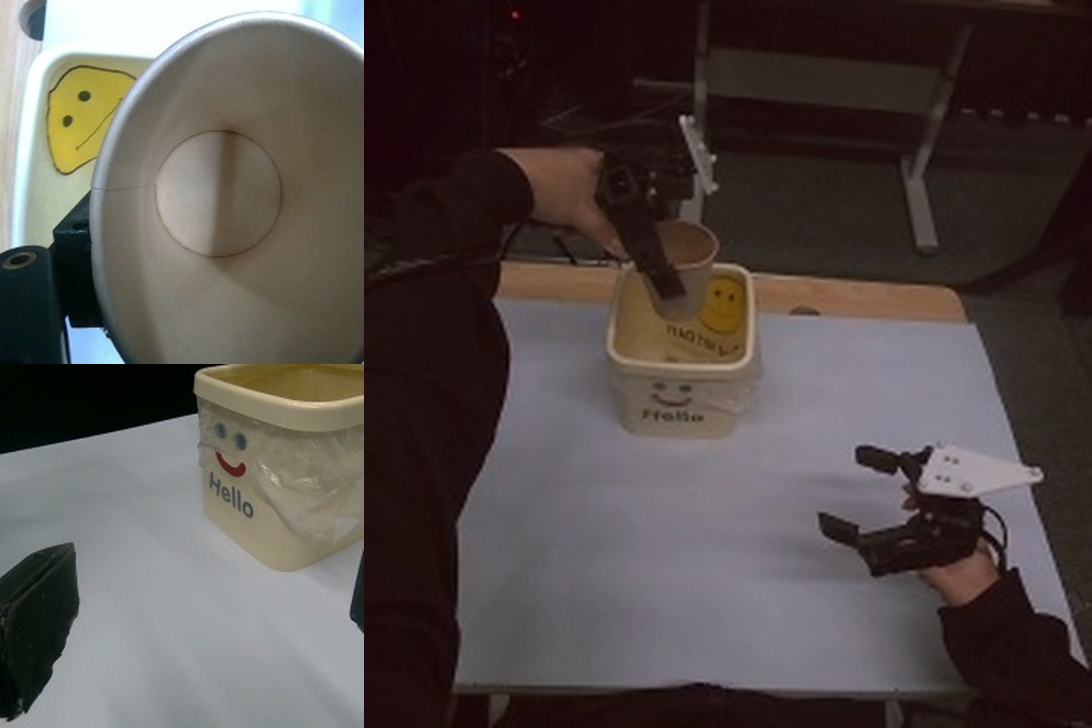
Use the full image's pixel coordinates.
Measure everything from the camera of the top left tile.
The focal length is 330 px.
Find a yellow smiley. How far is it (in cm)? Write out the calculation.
Pixel: (79, 115)
Edge pixels: (53, 161), (101, 68)
Span in pixels = √((101 − 53)² + (161 − 68)²) = 105 px
True span ≈ 7.0 cm
Depth = focal length × true span ÷ span in pixels = 330 × 7.0 ÷ 105 = 22.0 cm
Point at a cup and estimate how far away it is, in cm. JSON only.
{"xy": [248, 188], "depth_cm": 12.2}
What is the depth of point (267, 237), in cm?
11.9
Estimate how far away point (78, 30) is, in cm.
34.0
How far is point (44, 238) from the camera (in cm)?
20.8
